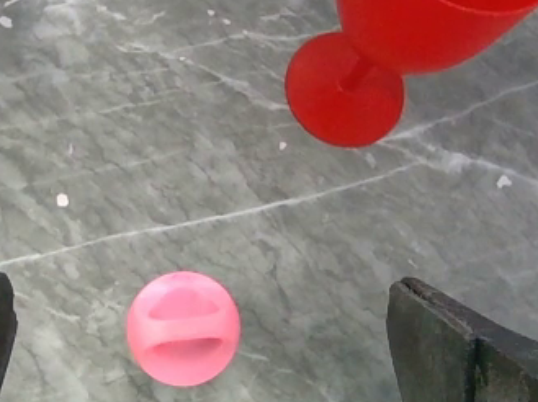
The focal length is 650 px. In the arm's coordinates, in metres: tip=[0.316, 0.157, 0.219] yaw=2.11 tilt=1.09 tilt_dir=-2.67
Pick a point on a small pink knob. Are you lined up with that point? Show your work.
Small pink knob: at (182, 322)
Where the gripper would land if lowered vertically: (187, 304)
Gap right in the picture ~ -0.001 m
Gap up in the picture ~ -0.006 m
Picture right, in the arm's axes = (cos(yaw), sin(yaw)) = (cos(2.11), sin(2.11)) = (-0.513, 0.858)
Picture up, in the arm's axes = (-sin(yaw), cos(yaw)) = (-0.858, -0.513)
Move = gap right * picture right + gap up * picture up = -0.001 * (-0.513, 0.858) + (-0.006) * (-0.858, -0.513) = (0.006, 0.002) m
New position = tip + move = (0.316, 0.157) + (0.006, 0.002) = (0.322, 0.159) m
Length of the move = sqrt(0.006**2 + 0.002**2) = 0.006 m
Lined up (within 0.02 m)? 0.006 < 0.02, so yes
